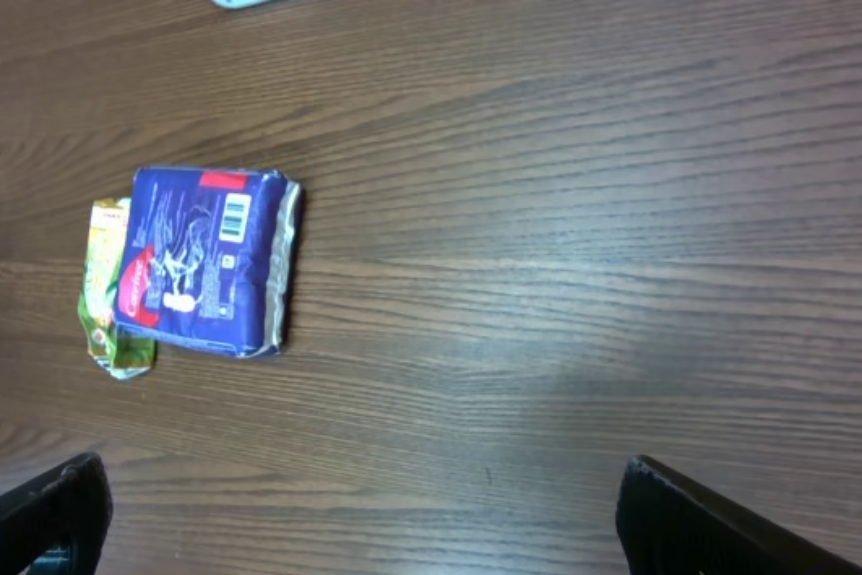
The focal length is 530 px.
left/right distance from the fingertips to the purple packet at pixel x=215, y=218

10.3 cm to the left

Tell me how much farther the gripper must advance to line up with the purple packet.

Around 28.0 cm

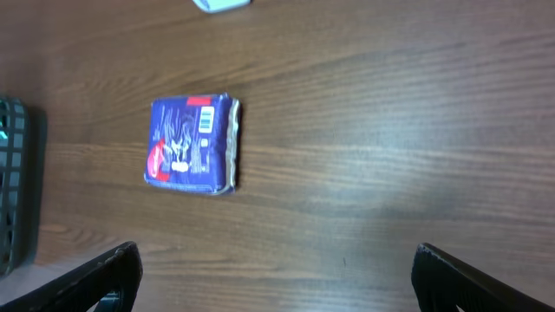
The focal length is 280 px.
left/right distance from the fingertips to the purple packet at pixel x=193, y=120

10.9 cm to the left

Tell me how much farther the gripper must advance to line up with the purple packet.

Around 28.5 cm

